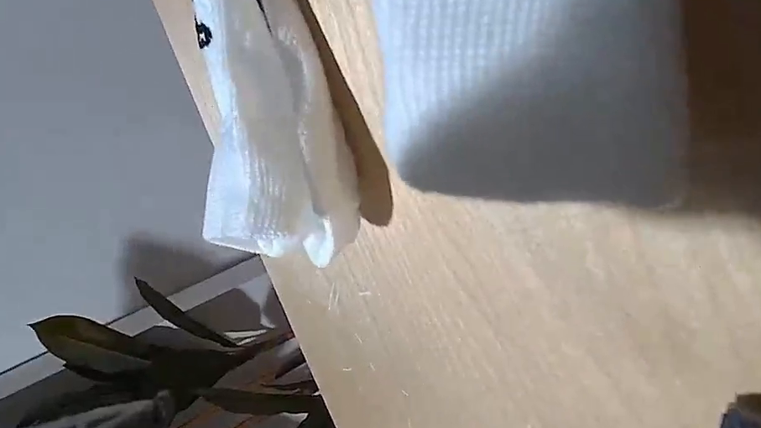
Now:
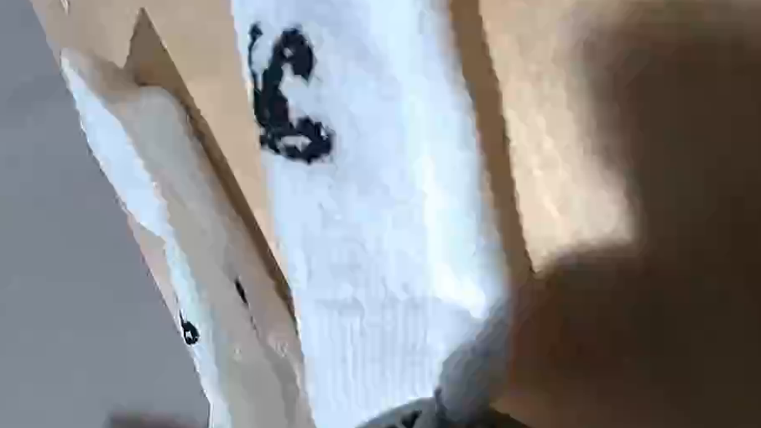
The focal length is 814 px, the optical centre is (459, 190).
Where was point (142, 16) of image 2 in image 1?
out of view
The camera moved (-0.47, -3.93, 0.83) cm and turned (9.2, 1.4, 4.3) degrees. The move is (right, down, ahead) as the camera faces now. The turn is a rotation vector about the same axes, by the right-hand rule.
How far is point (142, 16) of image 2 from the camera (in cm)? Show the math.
In image 1: out of view, so can't triangulate
Depth ≈ 22.4 cm
